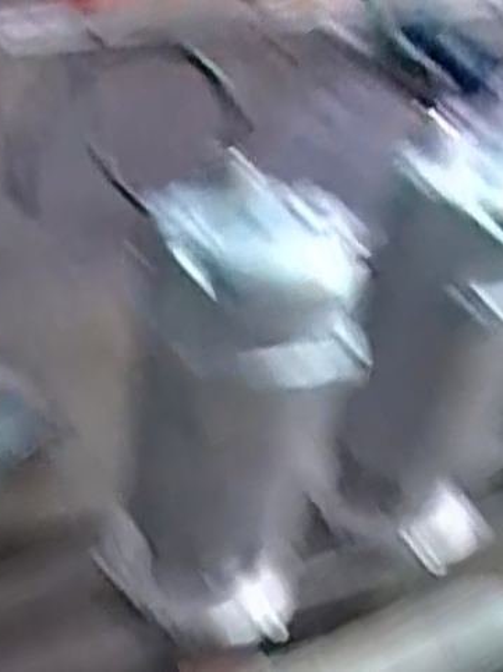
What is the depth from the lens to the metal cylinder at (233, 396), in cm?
71.1
